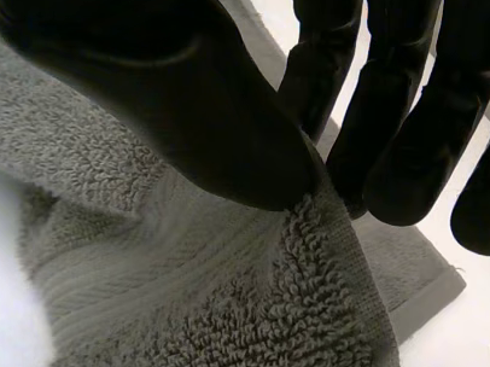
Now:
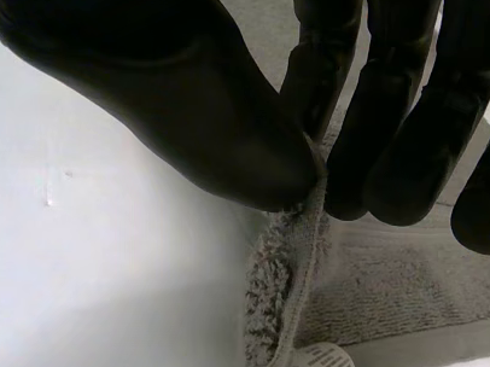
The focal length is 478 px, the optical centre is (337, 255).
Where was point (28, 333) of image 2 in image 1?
out of view
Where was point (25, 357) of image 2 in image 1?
out of view
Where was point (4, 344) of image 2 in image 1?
out of view
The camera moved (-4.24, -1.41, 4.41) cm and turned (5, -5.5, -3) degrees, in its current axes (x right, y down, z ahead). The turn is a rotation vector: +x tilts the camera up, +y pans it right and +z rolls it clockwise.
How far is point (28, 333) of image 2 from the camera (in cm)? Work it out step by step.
In image 1: out of view, so can't triangulate
Estimated depth ≈ 14.8 cm
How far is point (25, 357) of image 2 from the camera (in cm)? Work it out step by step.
In image 1: out of view, so can't triangulate
Estimated depth ≈ 14.4 cm
